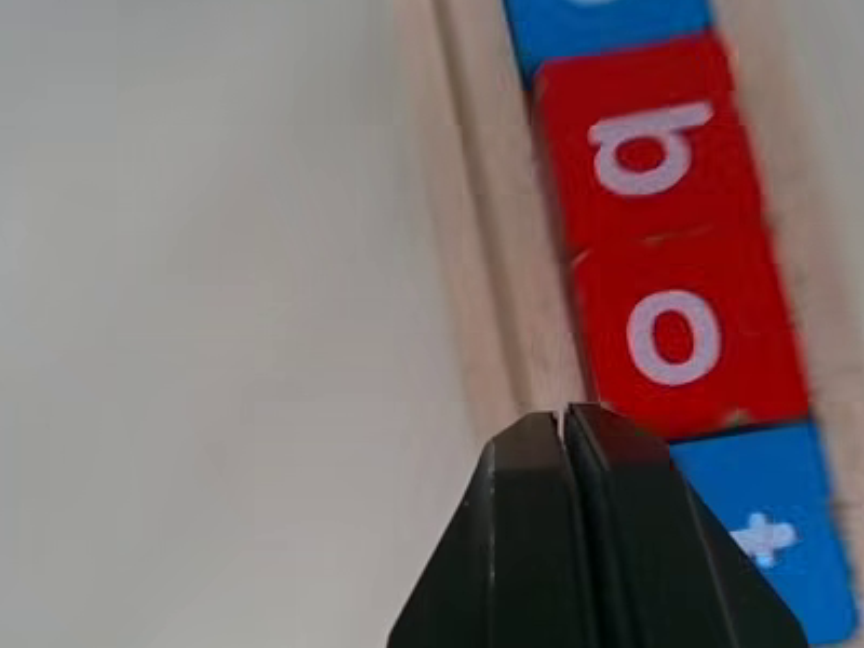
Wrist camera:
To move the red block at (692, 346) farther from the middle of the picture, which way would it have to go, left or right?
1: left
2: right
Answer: 2
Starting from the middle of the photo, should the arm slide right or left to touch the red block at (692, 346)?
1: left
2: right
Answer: 2
